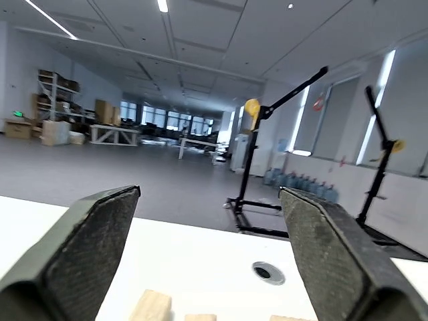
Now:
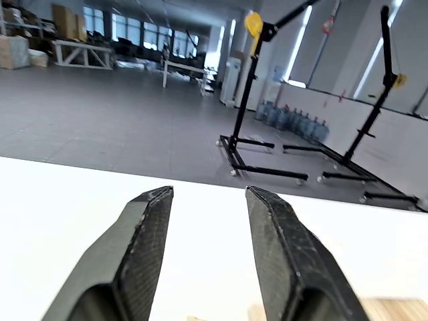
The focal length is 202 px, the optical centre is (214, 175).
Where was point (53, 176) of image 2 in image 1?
[50, 210]
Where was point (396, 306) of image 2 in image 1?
out of view
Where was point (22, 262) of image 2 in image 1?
out of view
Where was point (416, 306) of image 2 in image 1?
out of view
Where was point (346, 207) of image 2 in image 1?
hidden
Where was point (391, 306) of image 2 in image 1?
out of view
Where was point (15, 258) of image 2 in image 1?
out of view
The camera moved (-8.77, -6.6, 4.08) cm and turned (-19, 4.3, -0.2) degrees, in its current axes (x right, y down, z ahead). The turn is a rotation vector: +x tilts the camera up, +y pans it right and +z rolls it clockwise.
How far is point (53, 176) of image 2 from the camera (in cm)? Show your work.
Same point in image 1: (50, 210)
Lens distortion: small
Corrected for the turn = (50, 210) rotated by (19, -4.3, 0.2) degrees = (24, 142)
Shift in y = 142 - 176 = -34 px
Pixels from centre = 142 - 175 = -33 px
Depth = (focal length * move down - pixels from centre * move ahead) / shift = (202 * (-6.6) - (-33) * 4.08) / (-34) = (-1333.2 - (-134.64)) / (-34) = -1198.56 / (-34) = 35.3 cm
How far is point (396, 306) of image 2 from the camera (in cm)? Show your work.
Same point in image 1: out of view, so can't triangulate
Estimated depth: about 23.1 cm
